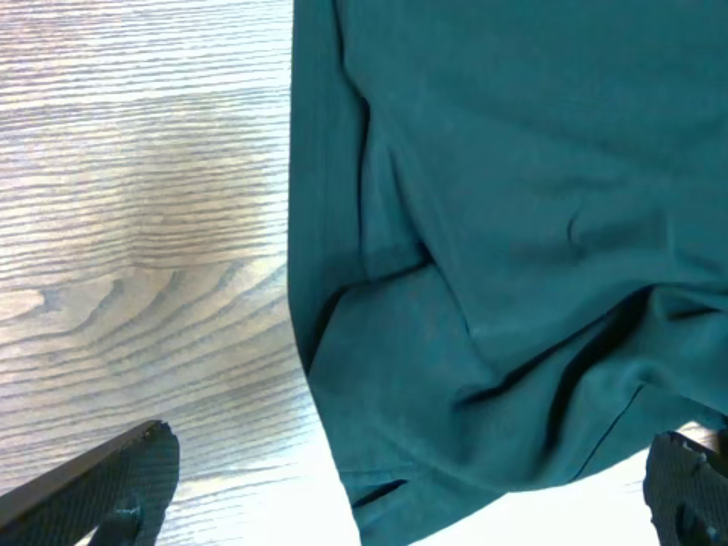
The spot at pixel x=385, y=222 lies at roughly 11 in from the camera.
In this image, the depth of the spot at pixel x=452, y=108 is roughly 11 in.
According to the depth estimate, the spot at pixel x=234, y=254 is 11 in from the camera.
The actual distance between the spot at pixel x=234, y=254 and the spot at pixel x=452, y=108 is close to 6 in.
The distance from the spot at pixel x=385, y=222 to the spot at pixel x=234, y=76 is 4 in.
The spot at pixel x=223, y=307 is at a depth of 11 in.
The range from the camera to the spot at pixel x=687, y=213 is 12 in.
